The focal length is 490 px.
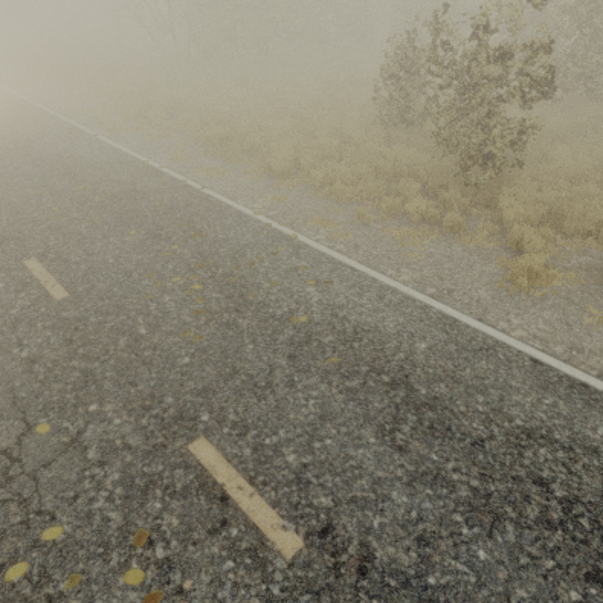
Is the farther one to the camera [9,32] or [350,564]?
[9,32]

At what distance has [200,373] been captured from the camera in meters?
5.75

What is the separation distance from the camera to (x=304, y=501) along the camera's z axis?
4332mm

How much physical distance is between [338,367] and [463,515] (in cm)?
212

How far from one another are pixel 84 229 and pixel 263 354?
16.1 ft

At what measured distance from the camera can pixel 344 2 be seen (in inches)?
1015

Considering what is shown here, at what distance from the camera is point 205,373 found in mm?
5747

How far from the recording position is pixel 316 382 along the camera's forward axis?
550cm

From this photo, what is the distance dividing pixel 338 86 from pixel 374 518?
17495mm

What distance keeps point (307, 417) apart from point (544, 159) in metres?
10.0

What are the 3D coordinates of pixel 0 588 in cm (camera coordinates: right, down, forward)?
(-217, 209, 405)

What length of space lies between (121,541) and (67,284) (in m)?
4.36

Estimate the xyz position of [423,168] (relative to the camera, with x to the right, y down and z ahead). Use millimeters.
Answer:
(3091, -3348, 11772)

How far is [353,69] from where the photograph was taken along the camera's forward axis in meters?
21.3

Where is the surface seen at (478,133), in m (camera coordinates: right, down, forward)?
(3.63, -3.43, 9.39)

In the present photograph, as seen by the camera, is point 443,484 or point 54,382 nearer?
point 443,484

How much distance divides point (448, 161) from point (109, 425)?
31.7 ft

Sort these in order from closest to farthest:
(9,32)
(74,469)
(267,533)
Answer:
1. (267,533)
2. (74,469)
3. (9,32)

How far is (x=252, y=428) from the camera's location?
504cm

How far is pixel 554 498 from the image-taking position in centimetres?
414

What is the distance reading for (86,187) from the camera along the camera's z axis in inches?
426

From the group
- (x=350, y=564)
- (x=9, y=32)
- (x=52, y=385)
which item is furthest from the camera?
(x=9, y=32)

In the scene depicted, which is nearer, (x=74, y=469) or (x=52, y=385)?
(x=74, y=469)
